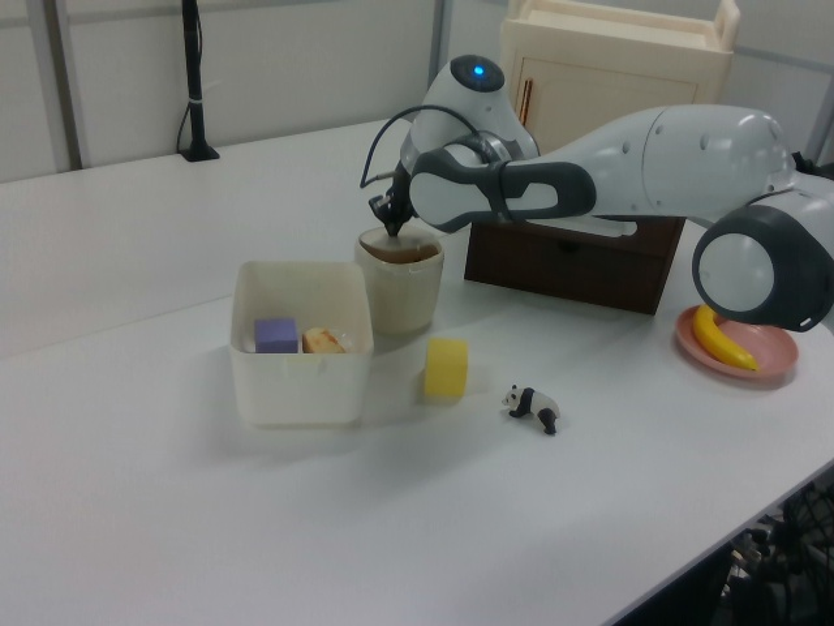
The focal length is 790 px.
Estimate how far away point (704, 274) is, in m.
0.686
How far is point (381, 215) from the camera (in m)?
1.168
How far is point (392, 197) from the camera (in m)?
1.144
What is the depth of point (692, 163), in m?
0.731
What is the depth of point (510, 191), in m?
0.855
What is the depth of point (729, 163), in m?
0.710
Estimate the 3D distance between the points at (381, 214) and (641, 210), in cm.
45.6
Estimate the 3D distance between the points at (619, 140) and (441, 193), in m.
0.217
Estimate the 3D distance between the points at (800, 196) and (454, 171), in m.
0.363
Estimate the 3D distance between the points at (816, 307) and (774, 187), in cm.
12.3
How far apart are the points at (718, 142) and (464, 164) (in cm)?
29.1
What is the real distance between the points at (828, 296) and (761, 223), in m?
0.078
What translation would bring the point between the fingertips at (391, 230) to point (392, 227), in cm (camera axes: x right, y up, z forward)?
0.3, 0.2, -2.2
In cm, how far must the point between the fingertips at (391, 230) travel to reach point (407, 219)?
4.8
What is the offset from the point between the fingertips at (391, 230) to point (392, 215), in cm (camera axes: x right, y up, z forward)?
0.4, 1.6, -5.2
